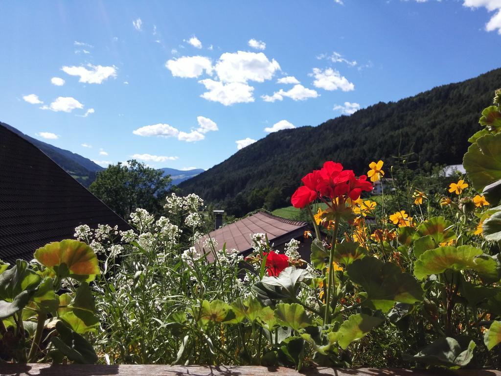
I need the length of the rounded scalloped leaf at column 69, row 258. Answer in centimeters.
8.0 centimetres
Compute the norm of the vector from the green leaf at column 384, row 283 to the rounded scalloped leaf at column 69, row 258. Answer in centimeters.
38.2 centimetres
How long does the green leaf at column 384, row 283 measure from end to end (centimeters)?
9.6 centimetres
